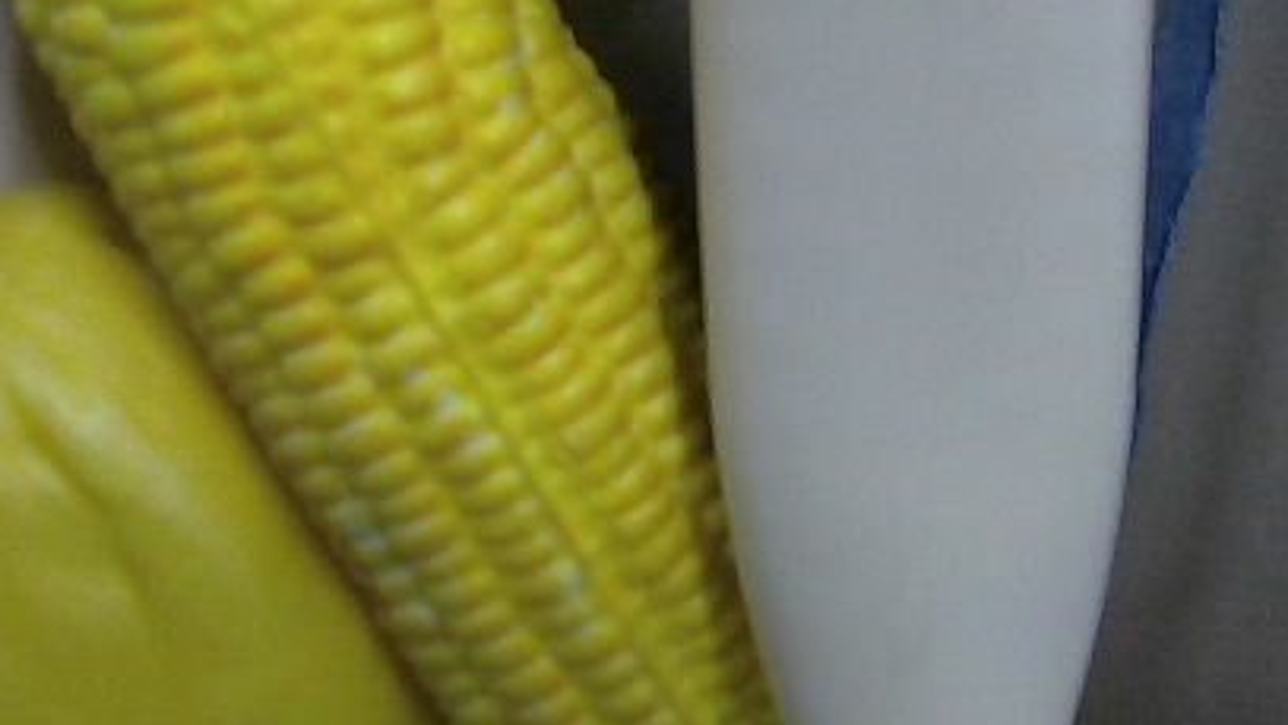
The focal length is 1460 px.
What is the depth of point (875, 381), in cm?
11.6
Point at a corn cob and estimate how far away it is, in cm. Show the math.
Position in the image: (352, 134)
Edge pixels: (172, 292), (576, 48)
Size in the image = √((576 - 172)² + (292 - 48)²) = 472 px
Physical size ≈ 4.3 cm
Distance from the camera = focal length · physical size / size in the image = 1460 · 4.3 / 472 = 13.3 cm
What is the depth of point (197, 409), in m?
0.139
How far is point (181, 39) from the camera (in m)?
0.121
